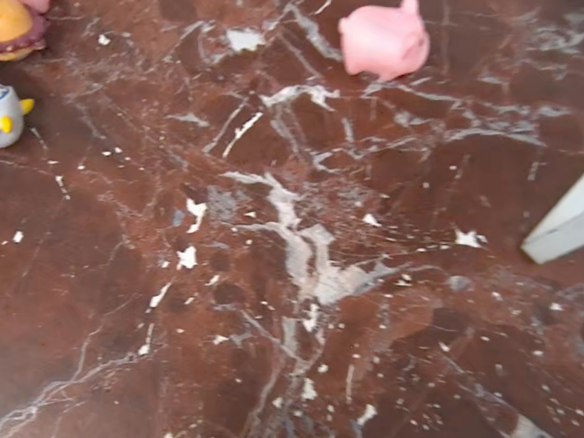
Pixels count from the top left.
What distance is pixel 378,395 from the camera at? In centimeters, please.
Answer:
21.8 cm from the camera.
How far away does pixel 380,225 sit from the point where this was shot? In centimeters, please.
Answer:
Pixel 380,225 sits about 24.9 cm away.
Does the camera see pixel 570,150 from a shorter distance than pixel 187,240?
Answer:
No
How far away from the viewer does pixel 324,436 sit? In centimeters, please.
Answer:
It's roughly 20.6 cm from the lens.
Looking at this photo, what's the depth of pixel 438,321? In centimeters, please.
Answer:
It's about 23.6 cm away.
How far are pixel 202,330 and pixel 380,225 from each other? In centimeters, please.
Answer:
It's about 10.4 cm.
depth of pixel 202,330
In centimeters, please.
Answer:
I'd estimate 21.2 cm.
